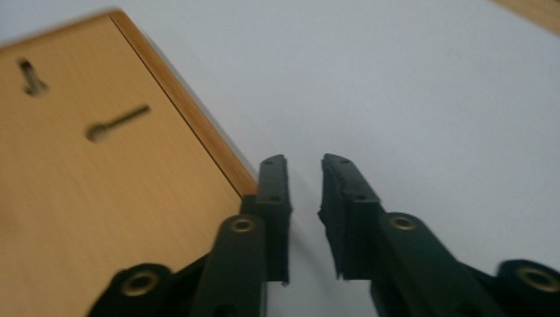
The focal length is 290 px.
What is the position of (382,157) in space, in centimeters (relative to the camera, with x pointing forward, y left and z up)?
(15.7, -5.6, 0.0)

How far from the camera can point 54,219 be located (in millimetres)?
90

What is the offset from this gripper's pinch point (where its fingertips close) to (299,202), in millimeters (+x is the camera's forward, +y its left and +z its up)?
(30, -1, -15)

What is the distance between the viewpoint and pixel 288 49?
0.647 ft

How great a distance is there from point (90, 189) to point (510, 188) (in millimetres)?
194

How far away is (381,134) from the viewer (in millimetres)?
165

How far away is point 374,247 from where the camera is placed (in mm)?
74

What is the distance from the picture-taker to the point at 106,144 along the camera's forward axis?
4.26 inches

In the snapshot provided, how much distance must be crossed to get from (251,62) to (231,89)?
2.6cm

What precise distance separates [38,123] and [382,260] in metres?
0.14

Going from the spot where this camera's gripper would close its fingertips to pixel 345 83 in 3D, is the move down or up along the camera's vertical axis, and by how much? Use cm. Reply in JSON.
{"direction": "up", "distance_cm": 5.4}

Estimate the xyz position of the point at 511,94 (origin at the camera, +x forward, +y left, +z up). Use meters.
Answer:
(0.186, -0.152, 0.042)

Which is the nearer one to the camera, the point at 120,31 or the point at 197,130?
the point at 197,130

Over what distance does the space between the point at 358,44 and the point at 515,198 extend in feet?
0.44

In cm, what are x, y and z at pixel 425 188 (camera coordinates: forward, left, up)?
(14.9, -7.6, -1.6)

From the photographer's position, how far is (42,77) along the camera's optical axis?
136 millimetres

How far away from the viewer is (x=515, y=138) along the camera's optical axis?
168mm

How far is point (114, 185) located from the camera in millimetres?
97

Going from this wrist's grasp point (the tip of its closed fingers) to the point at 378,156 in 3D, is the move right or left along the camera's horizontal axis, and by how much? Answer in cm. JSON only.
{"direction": "right", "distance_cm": 4.5}

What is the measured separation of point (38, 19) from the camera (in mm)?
200

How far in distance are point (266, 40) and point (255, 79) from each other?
3.9 centimetres

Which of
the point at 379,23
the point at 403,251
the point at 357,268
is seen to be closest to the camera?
the point at 403,251

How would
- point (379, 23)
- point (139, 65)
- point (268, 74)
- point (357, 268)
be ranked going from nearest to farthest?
point (357, 268) < point (139, 65) < point (268, 74) < point (379, 23)

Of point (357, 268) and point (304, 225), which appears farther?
point (304, 225)

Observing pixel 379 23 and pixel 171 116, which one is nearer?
pixel 171 116

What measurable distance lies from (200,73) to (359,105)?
0.335ft

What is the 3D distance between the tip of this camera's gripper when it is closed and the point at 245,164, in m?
0.05
